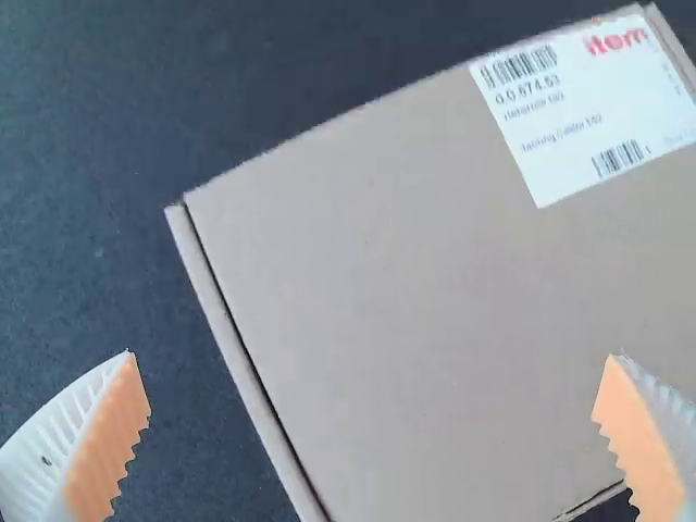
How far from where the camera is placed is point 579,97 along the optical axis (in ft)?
0.534

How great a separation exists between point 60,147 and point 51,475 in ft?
0.807

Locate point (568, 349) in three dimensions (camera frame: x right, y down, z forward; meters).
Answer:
(0.052, 0.021, 0.153)

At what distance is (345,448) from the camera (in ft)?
0.501

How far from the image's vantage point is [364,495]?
0.151 meters

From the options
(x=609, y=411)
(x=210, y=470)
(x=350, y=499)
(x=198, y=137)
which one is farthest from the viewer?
(x=198, y=137)

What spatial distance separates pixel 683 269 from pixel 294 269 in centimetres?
11.2

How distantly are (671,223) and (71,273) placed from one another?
0.260 metres

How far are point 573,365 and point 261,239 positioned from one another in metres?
0.092

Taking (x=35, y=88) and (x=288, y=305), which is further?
(x=35, y=88)

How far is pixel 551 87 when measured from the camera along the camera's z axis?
164 mm

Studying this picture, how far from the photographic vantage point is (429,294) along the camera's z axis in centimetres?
15.8

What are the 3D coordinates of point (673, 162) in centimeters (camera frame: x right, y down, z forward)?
(9.0, -3.3, 15.8)

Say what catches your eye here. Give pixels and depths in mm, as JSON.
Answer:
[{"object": "lid", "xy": [414, 306], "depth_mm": 157}, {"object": "white label", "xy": [593, 115], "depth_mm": 162}]

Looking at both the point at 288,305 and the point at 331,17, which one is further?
the point at 331,17

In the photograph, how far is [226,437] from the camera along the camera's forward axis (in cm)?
24.4

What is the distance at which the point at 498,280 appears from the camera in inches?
6.18

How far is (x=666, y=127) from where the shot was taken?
0.160 metres
